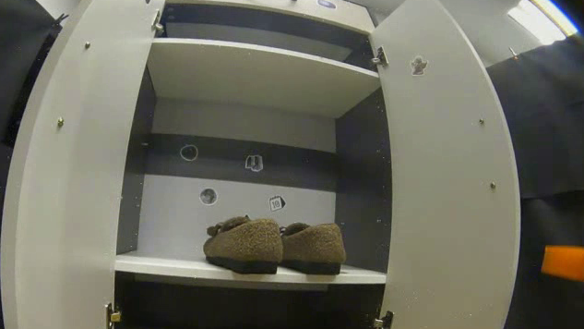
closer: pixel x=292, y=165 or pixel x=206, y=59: Pixel x=206, y=59.
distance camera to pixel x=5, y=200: 12.2 cm.
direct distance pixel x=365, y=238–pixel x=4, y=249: 57.6 cm.
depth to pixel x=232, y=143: 70.0 cm.
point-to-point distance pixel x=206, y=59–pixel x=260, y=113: 23.8 cm.
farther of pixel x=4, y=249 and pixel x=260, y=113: Pixel x=260, y=113.
